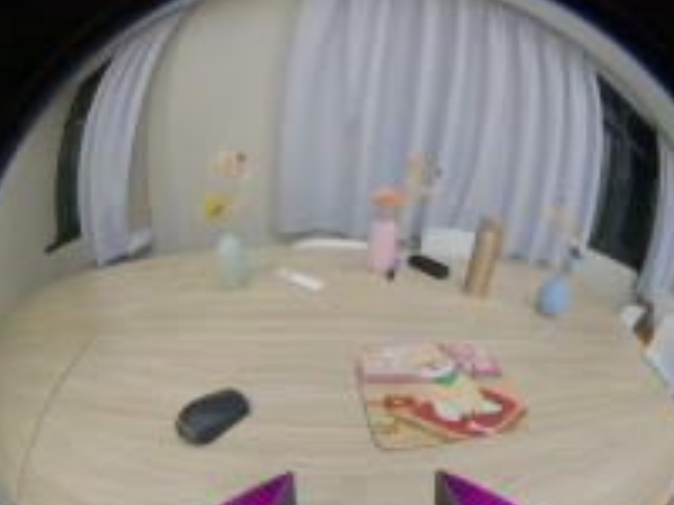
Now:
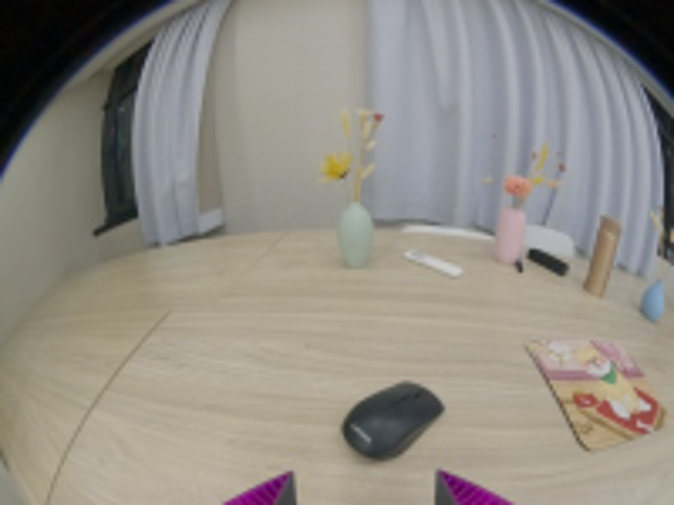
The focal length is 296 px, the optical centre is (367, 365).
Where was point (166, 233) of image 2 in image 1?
[102, 254]
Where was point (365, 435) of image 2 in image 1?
[185, 426]
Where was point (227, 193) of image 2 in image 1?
[155, 213]
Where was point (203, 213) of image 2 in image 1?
[132, 234]
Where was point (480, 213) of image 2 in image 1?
hidden
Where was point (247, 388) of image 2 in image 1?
[132, 396]
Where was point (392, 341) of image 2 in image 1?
[234, 355]
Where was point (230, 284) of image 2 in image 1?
[137, 309]
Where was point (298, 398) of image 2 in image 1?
[159, 402]
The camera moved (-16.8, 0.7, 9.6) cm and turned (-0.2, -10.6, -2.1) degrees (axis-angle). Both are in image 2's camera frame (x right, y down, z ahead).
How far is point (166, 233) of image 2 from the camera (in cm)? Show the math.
Same point in image 1: (102, 254)
Lens distortion: too large to triangulate
Estimated depth ≈ 100.0 cm
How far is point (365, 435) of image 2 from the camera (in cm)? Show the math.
Same point in image 1: (185, 426)
Lens distortion: too large to triangulate
Estimated depth ≈ 25.5 cm
